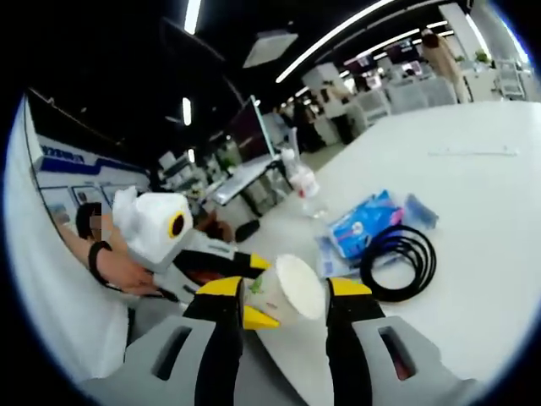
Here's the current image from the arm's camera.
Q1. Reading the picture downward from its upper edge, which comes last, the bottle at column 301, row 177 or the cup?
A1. the cup

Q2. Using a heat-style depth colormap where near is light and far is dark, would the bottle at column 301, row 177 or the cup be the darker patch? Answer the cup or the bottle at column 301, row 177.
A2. the bottle

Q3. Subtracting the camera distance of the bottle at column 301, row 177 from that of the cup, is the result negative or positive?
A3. negative

